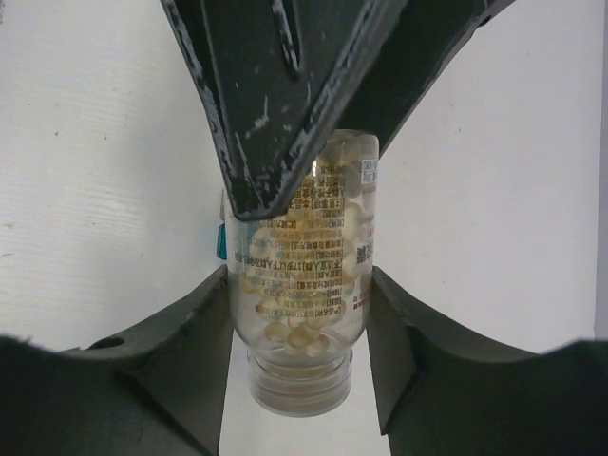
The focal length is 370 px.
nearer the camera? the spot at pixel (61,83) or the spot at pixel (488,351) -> spot at pixel (488,351)
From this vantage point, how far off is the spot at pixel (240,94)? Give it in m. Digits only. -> 0.081
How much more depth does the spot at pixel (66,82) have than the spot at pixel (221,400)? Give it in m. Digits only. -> 0.130
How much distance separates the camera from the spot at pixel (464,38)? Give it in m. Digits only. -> 0.126
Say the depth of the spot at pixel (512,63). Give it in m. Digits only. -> 0.461
